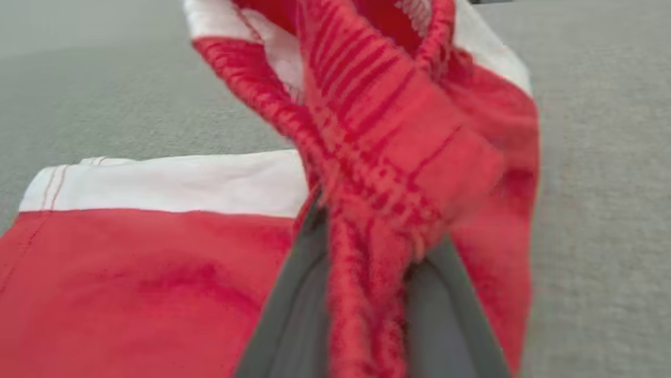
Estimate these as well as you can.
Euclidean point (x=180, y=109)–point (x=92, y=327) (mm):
143
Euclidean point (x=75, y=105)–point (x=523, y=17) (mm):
307
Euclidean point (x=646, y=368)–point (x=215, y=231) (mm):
152
